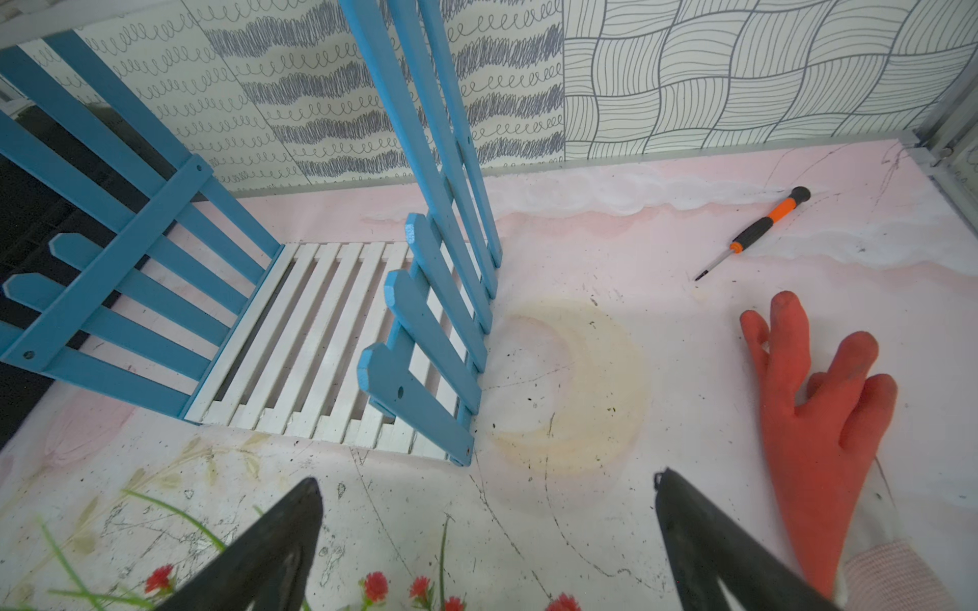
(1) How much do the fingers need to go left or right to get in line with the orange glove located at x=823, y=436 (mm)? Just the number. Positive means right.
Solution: 209
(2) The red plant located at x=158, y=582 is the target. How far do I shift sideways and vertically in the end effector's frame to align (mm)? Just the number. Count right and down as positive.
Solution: (-263, 224)
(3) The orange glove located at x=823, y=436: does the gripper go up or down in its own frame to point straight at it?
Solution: down
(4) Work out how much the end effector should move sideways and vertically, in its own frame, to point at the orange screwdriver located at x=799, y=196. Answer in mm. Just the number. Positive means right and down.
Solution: (298, -25)
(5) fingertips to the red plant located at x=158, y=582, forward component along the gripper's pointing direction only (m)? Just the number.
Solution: 0.086
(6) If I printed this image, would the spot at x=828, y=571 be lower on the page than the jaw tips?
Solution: yes
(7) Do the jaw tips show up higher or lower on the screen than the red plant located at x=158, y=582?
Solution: higher
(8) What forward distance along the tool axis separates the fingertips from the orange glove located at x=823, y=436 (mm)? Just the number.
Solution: 94
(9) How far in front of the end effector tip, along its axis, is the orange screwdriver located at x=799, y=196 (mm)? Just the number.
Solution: 272
